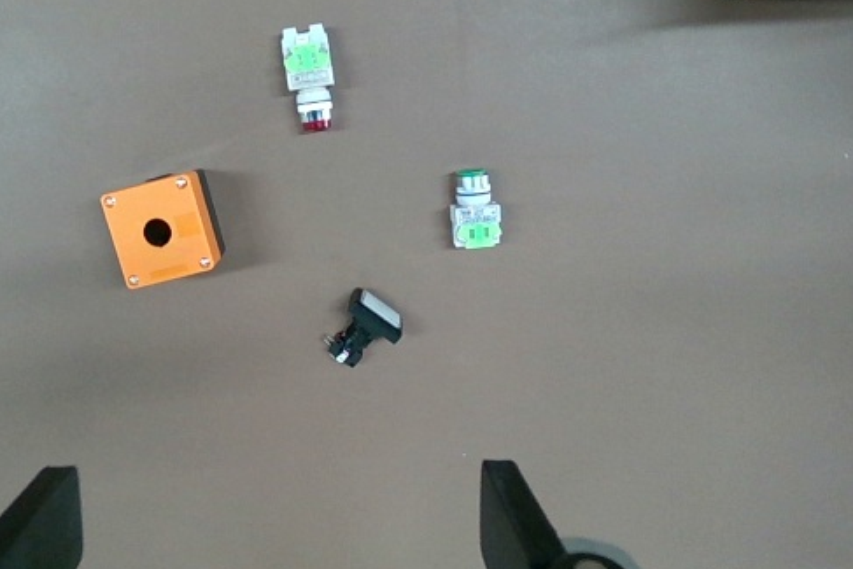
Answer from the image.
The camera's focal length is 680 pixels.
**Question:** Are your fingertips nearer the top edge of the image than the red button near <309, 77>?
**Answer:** no

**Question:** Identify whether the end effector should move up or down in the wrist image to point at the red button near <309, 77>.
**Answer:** up

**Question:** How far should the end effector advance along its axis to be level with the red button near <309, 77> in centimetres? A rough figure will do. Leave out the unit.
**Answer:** 39

